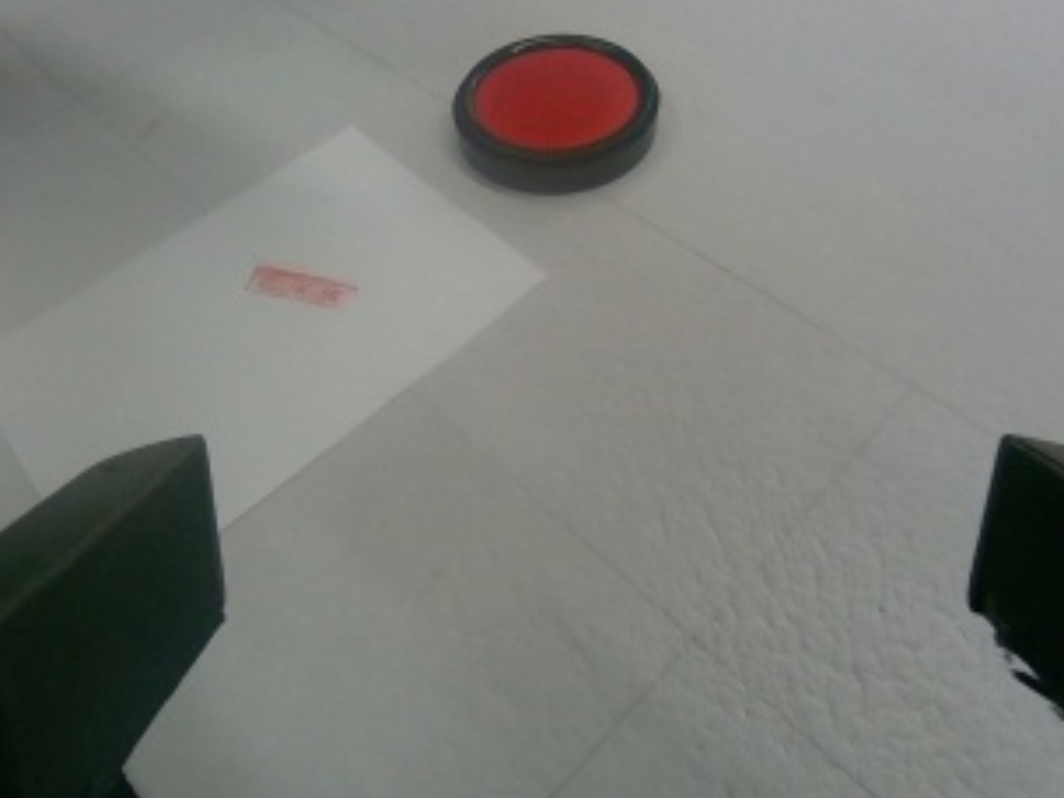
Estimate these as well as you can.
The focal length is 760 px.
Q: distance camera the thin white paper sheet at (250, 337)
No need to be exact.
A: ~23 cm
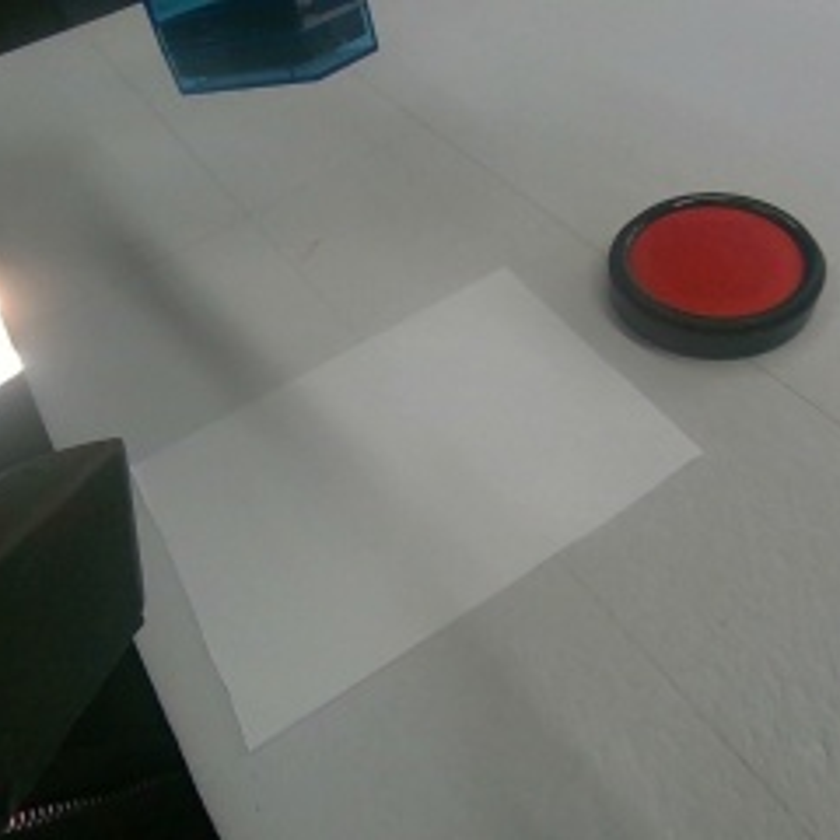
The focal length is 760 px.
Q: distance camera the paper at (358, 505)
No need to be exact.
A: ~23 cm
